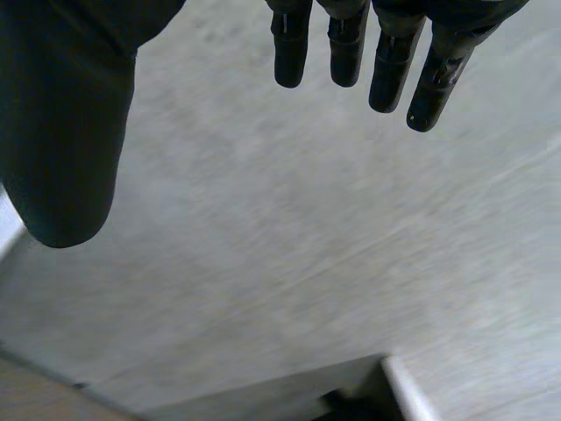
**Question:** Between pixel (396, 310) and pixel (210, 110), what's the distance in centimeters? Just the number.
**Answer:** 72.5

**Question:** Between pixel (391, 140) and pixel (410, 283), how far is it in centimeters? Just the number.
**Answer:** 42.2

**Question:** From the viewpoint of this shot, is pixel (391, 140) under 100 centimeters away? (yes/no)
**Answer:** Yes

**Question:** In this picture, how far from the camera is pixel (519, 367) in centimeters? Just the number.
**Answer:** 122.0

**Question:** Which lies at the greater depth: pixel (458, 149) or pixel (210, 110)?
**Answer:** pixel (458, 149)

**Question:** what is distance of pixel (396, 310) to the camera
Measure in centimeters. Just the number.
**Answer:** 94.7

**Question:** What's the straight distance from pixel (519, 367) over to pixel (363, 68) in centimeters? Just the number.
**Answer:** 125.8

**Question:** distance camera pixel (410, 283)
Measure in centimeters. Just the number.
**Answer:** 89.1

